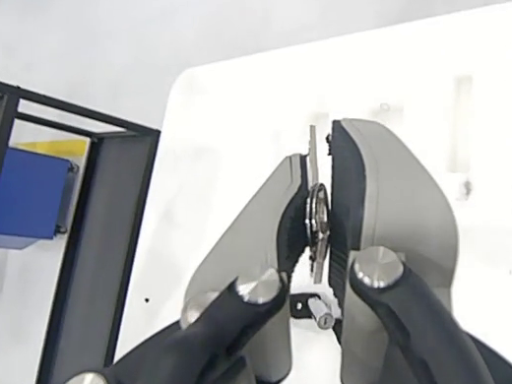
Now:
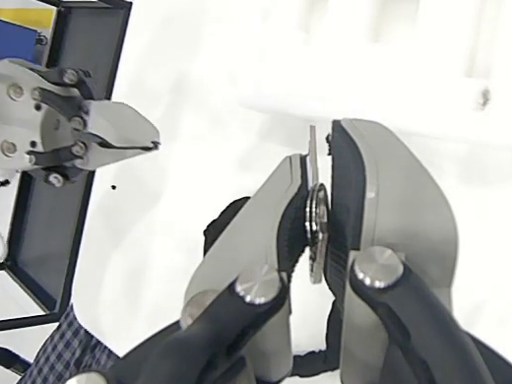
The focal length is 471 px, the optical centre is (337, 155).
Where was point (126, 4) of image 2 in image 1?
[154, 132]
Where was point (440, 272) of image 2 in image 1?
on the gripper
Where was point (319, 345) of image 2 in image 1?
out of view
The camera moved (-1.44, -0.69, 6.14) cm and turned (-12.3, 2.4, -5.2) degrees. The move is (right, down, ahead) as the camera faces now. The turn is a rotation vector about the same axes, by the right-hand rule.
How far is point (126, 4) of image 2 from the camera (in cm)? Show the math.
Match in image 1: (154, 132)
Lens distortion: small
Without the rotation = (154, 132) rotated by (12.3, -2.4, 5.2) degrees = (131, 8)
Shift in x = 131 - 126 = 5 px, too small to triangulate
Estimated depth ~ 103.0 cm
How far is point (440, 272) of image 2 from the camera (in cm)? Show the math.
Match in image 1: it moves with the camera, so can't triangulate
Estimated depth ~ 9.5 cm
